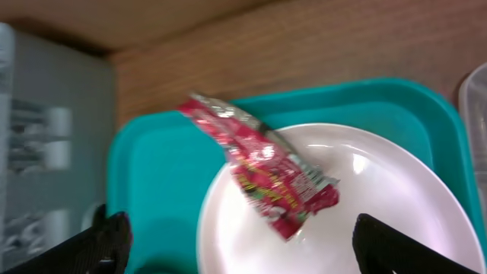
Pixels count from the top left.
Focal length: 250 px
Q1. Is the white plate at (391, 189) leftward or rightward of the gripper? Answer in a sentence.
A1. That's right.

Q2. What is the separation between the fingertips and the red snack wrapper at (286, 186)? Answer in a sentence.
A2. Distance is 9.1 cm.

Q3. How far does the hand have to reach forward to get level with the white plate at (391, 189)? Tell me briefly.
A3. 7.3 cm more.

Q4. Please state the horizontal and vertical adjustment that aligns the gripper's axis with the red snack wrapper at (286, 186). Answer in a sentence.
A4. Shift 3.2 cm right and 3.7 cm down.

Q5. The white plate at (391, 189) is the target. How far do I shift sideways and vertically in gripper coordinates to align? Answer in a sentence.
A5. It's 10.7 cm right and 3.6 cm down in the gripper's frame.

